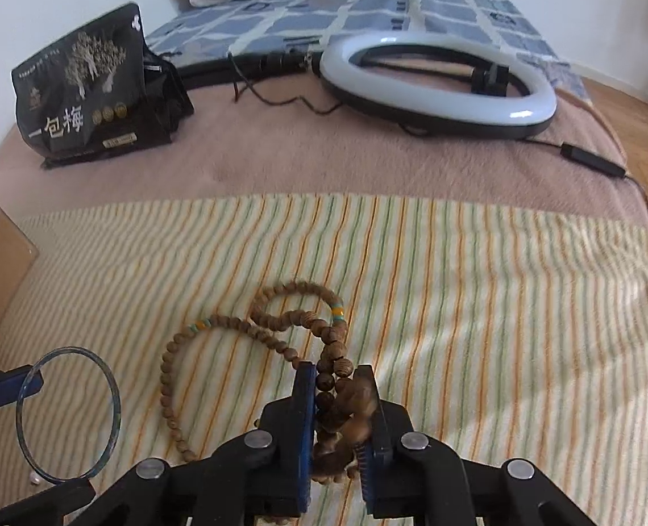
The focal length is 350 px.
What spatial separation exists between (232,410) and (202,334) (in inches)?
1.85

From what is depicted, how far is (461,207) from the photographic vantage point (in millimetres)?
217

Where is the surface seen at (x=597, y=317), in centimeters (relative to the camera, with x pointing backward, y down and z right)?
(-16.0, 3.0, 16.4)

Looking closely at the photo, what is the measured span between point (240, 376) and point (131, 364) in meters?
0.072

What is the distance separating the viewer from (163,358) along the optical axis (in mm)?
177

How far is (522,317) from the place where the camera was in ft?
0.553

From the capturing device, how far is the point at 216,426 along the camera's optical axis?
0.509ft

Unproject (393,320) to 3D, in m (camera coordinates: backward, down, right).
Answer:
(-0.177, 0.030, 0.036)

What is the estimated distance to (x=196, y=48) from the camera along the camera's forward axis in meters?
0.511

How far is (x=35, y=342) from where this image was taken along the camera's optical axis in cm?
19.3

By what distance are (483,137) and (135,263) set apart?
11.31 inches

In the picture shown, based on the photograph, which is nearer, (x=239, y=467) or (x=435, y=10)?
(x=239, y=467)

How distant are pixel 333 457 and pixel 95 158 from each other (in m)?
0.393

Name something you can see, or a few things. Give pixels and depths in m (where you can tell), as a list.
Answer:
- wooden bead necklace (268, 324)
- striped cloth (468, 284): 0.182 m

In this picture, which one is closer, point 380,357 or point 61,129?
point 380,357

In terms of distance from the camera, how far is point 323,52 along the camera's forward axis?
0.357 m

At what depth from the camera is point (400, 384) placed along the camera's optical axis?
15.8cm

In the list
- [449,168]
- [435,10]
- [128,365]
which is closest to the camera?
[128,365]
